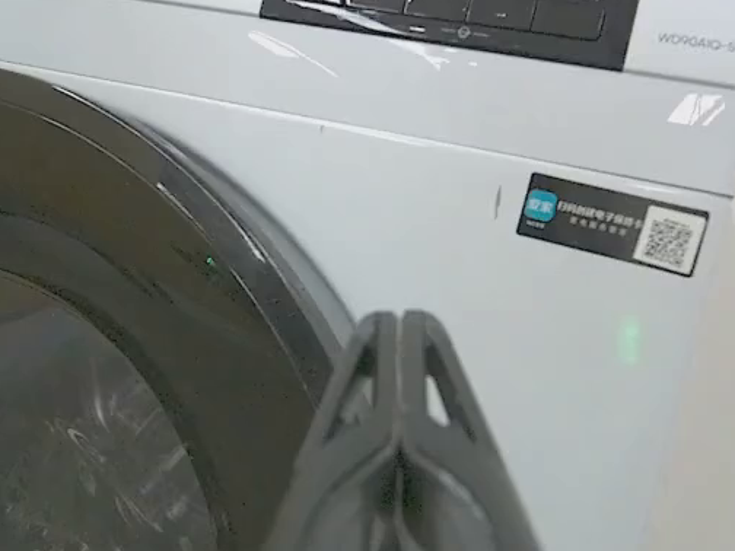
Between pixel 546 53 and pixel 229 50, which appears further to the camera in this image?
pixel 229 50

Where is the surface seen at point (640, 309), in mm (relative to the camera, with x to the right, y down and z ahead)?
(105, 13, 275)

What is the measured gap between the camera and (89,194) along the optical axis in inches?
11.80

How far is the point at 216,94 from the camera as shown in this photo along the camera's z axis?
33.7 centimetres

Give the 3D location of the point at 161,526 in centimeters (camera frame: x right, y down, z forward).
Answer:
(-10.5, 12.8, 36.4)

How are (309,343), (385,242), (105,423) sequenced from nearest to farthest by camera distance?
(309,343)
(385,242)
(105,423)

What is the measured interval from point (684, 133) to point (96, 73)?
0.271m

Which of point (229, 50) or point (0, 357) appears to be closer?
point (229, 50)

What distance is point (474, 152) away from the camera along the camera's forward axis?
11.80 inches

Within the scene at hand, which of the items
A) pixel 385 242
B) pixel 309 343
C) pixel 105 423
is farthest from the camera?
pixel 105 423

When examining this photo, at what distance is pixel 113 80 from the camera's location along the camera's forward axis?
0.355 m

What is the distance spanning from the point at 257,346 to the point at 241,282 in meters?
0.025

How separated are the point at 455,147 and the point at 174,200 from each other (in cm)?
11.6

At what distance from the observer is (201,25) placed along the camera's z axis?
0.343 meters

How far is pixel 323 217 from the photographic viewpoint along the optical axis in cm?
31.6

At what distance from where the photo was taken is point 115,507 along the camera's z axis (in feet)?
1.226

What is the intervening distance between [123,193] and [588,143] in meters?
0.188

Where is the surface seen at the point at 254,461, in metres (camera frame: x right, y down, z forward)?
(-0.046, 0.075, 0.289)

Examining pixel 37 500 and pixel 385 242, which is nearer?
pixel 385 242

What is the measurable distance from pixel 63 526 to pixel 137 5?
275mm

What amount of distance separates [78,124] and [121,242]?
0.052 meters

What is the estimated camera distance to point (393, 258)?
0.305 m

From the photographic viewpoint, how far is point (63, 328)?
36.8 centimetres
